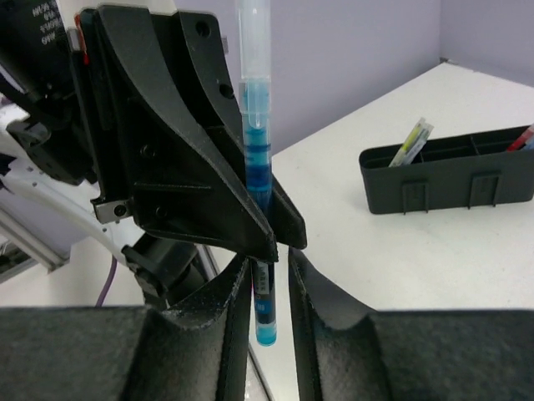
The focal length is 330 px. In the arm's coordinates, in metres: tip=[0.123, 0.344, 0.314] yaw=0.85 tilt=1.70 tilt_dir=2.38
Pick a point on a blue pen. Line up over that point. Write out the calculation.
Blue pen: at (247, 14)
Spot straight below the gripper: (270, 245)
Offset right in the picture: about 0.021 m, after correcting for the viewing angle (in raw pixels, the point is left of the landing spot)
Offset up in the picture: about 0.013 m
Picture right, in the arm's axes = (cos(yaw), sin(yaw)) = (cos(0.85), sin(0.85)) = (0.660, 0.751)
Picture up, in the arm's axes = (-sin(yaw), cos(yaw)) = (-0.751, 0.660)
Move = offset right * picture right + offset up * picture up = 0.021 * (0.660, 0.751) + 0.013 * (-0.751, 0.660) = (0.004, 0.024) m
Target = tip + move = (0.123, 0.344) + (0.004, 0.024) = (0.127, 0.368) m
Distance to move = sqrt(0.004^2 + 0.024^2) = 0.024 m
Lined up already (within 0.02 m)? 0.024 >= 0.02, so no
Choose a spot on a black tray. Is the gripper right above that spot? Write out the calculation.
Black tray: at (470, 170)
Spot straight below the gripper: (270, 245)
Offset right in the picture: about 0.209 m
Offset up in the picture: about 0.261 m
Picture right, in the arm's axes = (cos(yaw), sin(yaw)) = (cos(0.85), sin(0.85)) = (0.660, 0.751)
Picture up, in the arm's axes = (-sin(yaw), cos(yaw)) = (-0.751, 0.660)
Move = offset right * picture right + offset up * picture up = 0.209 * (0.660, 0.751) + 0.261 * (-0.751, 0.660) = (-0.058, 0.329) m
Target = tip + move = (0.123, 0.344) + (-0.058, 0.329) = (0.065, 0.673) m
Distance to move = sqrt((-0.058)^2 + 0.329^2) = 0.334 m
Lined up (within 0.02 m)? 0.334 >= 0.02, so no
